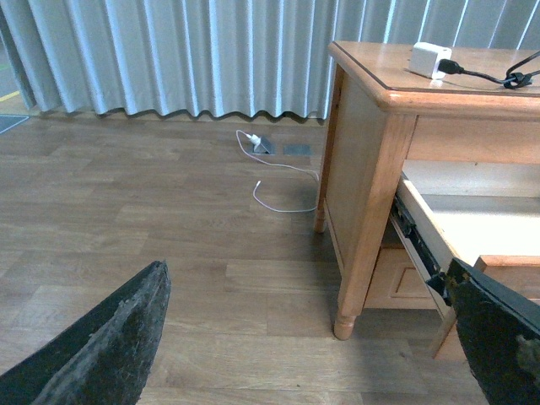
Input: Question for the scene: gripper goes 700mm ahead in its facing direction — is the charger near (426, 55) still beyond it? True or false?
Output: false
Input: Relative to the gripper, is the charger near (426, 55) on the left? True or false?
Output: false
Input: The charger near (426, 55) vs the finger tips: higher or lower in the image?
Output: higher
